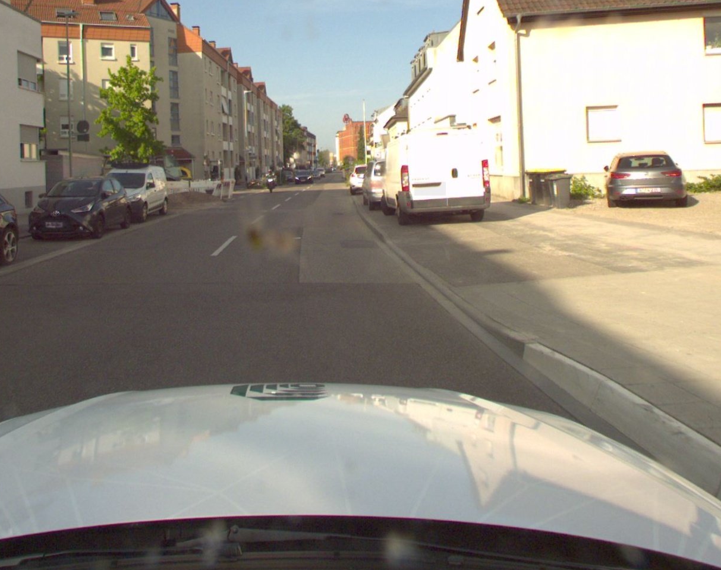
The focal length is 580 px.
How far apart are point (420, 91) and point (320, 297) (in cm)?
3881

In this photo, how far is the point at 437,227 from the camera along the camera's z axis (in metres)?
13.5

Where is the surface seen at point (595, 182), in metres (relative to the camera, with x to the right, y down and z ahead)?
(7.47, -3.40, 19.91)

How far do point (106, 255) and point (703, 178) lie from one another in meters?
18.4

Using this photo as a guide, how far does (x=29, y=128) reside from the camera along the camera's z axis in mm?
19993

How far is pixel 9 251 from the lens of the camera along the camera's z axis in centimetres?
921

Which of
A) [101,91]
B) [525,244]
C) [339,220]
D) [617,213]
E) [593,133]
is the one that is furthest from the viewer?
[101,91]

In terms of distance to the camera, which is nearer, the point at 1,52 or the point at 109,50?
the point at 1,52

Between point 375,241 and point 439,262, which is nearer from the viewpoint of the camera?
point 439,262

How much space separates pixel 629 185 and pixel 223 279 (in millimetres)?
11495

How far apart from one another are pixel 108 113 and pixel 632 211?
3253 cm

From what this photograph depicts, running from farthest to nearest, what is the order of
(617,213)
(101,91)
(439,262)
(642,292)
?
(101,91), (617,213), (439,262), (642,292)

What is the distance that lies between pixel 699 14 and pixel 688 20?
0.37 metres

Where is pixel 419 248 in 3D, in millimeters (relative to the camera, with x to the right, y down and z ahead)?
(1030, -688, 11034)

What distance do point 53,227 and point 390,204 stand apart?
8.88m

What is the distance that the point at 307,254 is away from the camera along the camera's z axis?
33.7 ft

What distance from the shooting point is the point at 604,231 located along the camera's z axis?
11655 mm

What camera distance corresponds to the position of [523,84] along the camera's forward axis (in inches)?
756

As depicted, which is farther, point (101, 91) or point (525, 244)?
point (101, 91)

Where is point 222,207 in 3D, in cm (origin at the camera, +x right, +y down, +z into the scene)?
(-588, -315, 2364)

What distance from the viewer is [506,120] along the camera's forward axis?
20.2 meters

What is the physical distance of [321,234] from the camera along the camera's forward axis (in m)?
13.5

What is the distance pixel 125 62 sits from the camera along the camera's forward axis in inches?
1577
